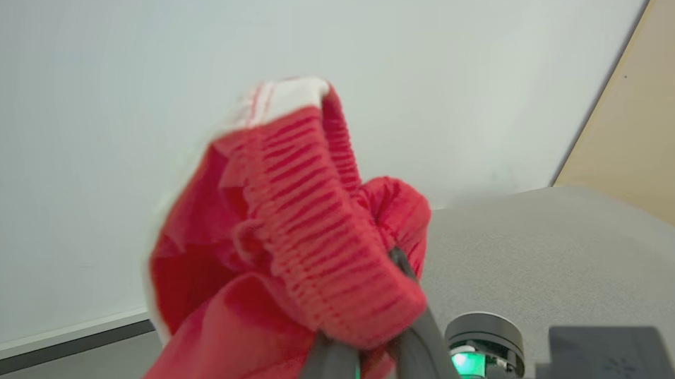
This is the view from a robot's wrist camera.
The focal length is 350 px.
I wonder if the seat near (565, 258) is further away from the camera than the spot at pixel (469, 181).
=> no
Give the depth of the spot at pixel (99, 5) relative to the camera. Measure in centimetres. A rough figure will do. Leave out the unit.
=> 49
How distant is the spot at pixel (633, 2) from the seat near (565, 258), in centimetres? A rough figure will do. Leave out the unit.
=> 130
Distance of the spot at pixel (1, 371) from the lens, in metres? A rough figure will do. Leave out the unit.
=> 0.59
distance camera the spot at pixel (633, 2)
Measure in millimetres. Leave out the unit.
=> 1287
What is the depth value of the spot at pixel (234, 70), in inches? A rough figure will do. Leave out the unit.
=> 24
